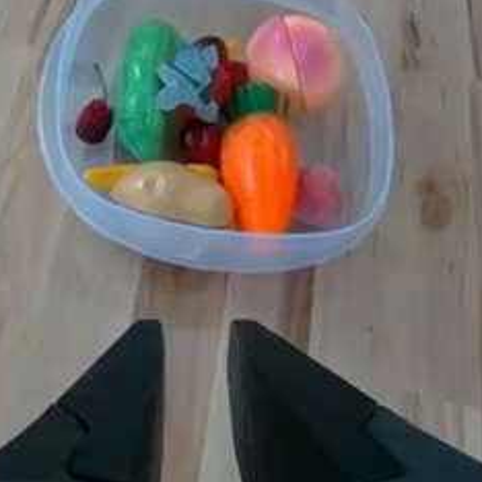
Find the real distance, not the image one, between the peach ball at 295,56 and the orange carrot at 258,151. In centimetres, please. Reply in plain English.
They're about 6.2 cm apart.
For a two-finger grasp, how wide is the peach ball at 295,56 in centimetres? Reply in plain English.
Roughly 5.5 cm.
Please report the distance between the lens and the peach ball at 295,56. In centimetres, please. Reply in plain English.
33.9 cm.
